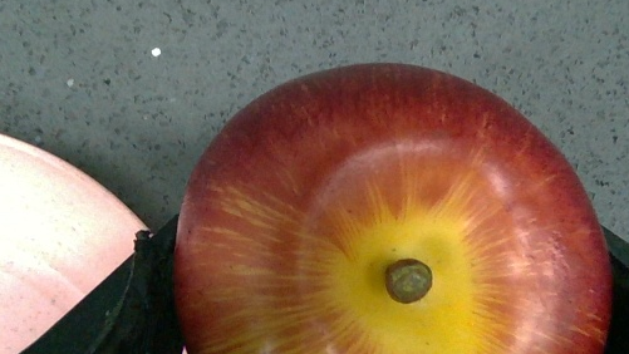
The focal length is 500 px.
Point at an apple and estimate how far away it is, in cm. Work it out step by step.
Pixel: (394, 266)
Edge pixels: (175, 249), (607, 249)
Size in the image = 607 - 175 = 432 px
True size ≈ 6.5 cm
Depth = focal length * true size / size in the image = 500 * 6.5 / 432 = 7.5 cm
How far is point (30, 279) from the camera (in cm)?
16.3
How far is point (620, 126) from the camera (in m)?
0.22
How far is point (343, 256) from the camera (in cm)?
7.0
